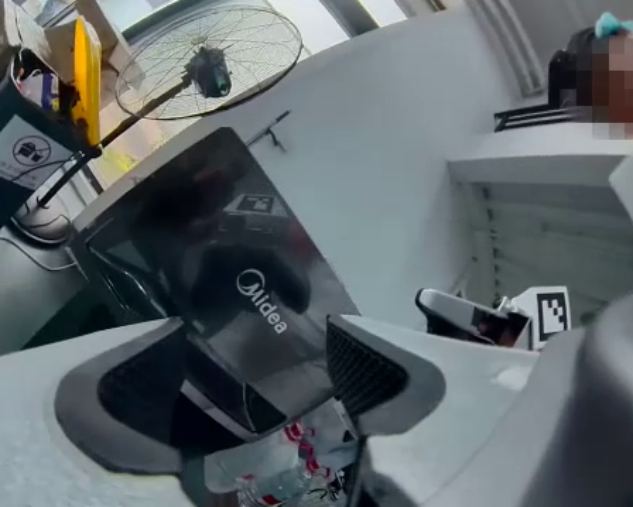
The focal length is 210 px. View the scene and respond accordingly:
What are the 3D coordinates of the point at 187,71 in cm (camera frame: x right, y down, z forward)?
(-48.9, -72.8, 55.2)

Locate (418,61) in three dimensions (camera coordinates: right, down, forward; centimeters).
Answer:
(95.5, -151.1, 132.1)

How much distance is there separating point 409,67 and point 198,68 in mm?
1604

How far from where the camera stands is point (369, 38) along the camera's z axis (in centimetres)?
109.8

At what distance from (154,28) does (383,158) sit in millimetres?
1961

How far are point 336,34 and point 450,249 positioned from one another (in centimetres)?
221.8

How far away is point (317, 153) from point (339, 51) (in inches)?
29.45

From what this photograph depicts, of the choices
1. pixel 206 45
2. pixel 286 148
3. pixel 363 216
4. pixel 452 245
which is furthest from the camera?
pixel 452 245

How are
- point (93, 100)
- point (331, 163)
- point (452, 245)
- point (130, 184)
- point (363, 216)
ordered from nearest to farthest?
point (93, 100)
point (130, 184)
point (331, 163)
point (363, 216)
point (452, 245)

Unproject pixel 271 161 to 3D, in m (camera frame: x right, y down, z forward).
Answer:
(-0.231, -0.500, 1.070)

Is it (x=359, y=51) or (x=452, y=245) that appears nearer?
(x=359, y=51)

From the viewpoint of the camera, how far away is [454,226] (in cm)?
189.6

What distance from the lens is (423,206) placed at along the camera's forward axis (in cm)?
164.3

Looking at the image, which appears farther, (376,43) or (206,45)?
(376,43)

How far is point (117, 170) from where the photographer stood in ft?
2.981

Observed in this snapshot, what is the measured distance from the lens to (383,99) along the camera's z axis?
126.0 cm

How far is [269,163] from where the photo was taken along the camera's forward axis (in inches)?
41.97

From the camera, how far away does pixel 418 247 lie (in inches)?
68.23

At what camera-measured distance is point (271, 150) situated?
3.452 feet

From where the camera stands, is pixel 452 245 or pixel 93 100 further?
pixel 452 245

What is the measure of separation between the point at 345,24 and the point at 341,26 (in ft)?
0.155

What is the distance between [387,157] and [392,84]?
566 millimetres

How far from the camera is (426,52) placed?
1.336 metres
